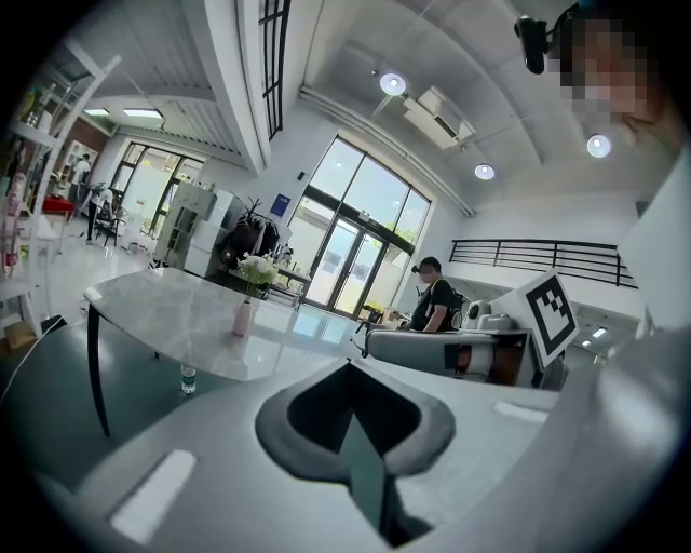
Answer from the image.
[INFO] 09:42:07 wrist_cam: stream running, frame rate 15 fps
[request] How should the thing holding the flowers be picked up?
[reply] Gently, keeping it upright
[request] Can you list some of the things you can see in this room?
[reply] Table, flowers, water bottle, glass doors, railings, ceiling lights
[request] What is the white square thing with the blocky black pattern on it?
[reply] It looks like a printed fiducial marker, the kind cameras use for tracking.
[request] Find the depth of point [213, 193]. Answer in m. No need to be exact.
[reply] 2.4 meters
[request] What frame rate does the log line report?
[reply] 15 fps
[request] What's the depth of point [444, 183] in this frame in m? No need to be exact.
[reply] 3.9 meters
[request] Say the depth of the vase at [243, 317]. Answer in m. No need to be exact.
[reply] 0.5 meters
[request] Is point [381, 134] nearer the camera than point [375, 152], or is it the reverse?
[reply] Point [381, 134]
